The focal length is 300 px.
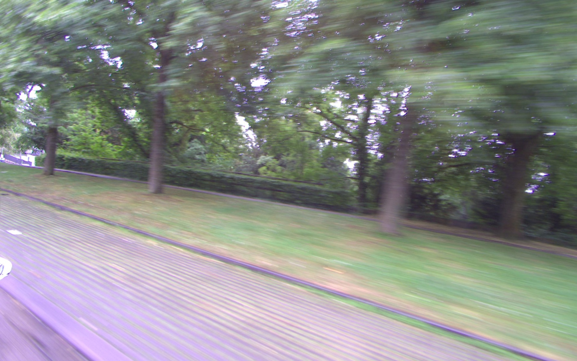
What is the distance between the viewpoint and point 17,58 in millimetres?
5593

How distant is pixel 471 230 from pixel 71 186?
1862 centimetres

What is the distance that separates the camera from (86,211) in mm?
7557

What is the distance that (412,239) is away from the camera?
7.21 m

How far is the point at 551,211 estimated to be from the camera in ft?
59.0

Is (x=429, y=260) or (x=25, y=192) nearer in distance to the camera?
(x=429, y=260)

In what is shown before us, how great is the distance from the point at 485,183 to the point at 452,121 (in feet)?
53.9

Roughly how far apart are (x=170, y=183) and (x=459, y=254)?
1460 cm

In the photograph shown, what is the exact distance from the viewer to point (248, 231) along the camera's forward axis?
6689 millimetres

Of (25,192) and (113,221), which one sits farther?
(25,192)

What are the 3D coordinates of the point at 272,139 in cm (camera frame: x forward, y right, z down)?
(2067, -122, -327)

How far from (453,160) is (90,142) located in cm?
2579

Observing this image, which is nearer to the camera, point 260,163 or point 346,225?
point 346,225

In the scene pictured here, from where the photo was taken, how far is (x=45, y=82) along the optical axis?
600 cm

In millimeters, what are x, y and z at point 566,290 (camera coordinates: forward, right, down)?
(4845, 4525, 1599)

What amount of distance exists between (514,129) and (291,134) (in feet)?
59.8

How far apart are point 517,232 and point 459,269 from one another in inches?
412

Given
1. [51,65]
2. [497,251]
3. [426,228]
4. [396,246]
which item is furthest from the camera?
[426,228]

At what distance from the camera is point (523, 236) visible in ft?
43.0

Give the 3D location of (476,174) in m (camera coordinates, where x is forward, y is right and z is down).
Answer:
(17.80, 11.18, -0.81)

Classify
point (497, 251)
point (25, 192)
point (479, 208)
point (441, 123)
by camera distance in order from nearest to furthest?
point (441, 123)
point (497, 251)
point (25, 192)
point (479, 208)

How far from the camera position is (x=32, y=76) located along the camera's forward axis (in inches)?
228

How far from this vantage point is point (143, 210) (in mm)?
8079
